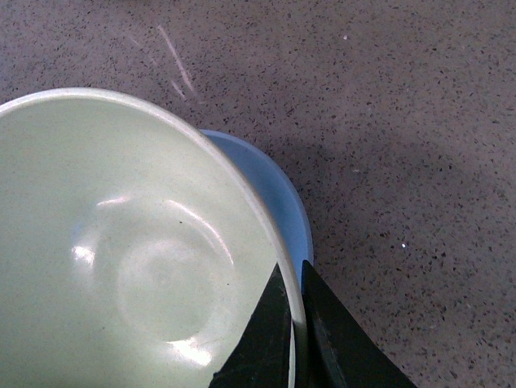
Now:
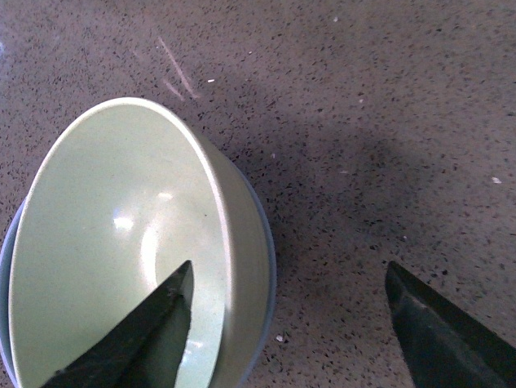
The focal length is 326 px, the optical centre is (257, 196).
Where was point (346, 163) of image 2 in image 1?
[358, 163]
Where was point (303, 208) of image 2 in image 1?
[321, 202]
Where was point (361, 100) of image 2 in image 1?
[369, 109]
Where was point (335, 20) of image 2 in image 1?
[345, 37]
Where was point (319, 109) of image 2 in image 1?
[333, 116]
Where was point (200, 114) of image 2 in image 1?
[225, 119]
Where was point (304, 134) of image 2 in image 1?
[320, 137]
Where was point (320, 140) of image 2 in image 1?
[335, 142]
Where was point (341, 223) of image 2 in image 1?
[354, 214]
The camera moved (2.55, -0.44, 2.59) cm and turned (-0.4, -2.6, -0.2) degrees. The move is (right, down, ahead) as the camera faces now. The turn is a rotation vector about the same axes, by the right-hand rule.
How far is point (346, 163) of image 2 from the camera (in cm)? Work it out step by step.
In image 1: (358, 163)
Lens distortion: small
Corrected for the turn = (358, 163) rotated by (0.4, 2.6, 0.2) degrees = (375, 161)
Disparity in x = 375 - 346 = 29 px
Pixels from centre = 375 - 257 = 118 px
Depth = (focal length × move right - pixels from centre × move ahead) / disparity = (326 × 2.55 - 118 × 2.59) / 29 = (831.3 - 305.62) / 29 = 525.68 / 29 = 18.1 cm
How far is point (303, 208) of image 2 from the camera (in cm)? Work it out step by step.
In image 1: (321, 202)
Lens distortion: small
Corrected for the turn = (321, 202) rotated by (0.4, 2.6, 0.2) degrees = (336, 200)
Disparity in x = 336 - 303 = 33 px
Pixels from centre = 336 - 257 = 79 px
Depth = (focal length × move right - pixels from centre × move ahead) / disparity = (326 × 2.55 - 79 × 2.59) / 33 = (831.3 - 204.61) / 33 = 626.69 / 33 = 19.0 cm
